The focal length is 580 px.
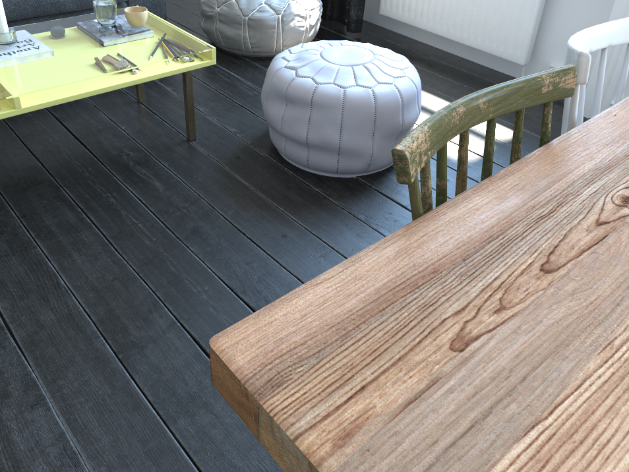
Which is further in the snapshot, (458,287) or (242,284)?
(242,284)

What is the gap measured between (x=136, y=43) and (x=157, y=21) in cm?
63

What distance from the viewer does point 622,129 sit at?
3.32 feet

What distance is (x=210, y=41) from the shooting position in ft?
10.4

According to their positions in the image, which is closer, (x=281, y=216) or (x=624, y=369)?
(x=624, y=369)

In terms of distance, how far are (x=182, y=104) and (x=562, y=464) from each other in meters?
2.32

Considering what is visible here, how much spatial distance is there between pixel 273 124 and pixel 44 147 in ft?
2.94

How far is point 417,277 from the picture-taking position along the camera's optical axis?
69 cm

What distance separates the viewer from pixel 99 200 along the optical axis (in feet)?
6.45

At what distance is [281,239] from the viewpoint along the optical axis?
1.85 meters

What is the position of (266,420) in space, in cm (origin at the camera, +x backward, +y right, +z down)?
(-55, -4, 17)

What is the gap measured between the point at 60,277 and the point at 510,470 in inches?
58.3

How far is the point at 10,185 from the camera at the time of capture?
200cm

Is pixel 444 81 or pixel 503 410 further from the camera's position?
pixel 444 81

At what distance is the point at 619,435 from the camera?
1.80ft

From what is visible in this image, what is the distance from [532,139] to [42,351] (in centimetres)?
201

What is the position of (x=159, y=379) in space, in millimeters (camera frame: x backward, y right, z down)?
(-1435, -369, 339)

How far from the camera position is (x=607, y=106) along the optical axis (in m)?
2.56

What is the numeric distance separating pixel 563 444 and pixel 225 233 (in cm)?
144

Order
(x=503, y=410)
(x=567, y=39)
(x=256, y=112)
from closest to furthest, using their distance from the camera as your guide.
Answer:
(x=503, y=410) → (x=256, y=112) → (x=567, y=39)

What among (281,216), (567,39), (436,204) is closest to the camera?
(436,204)

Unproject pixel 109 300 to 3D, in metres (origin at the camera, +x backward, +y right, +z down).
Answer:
(-1.62, -0.56, 0.17)

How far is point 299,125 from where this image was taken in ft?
6.64
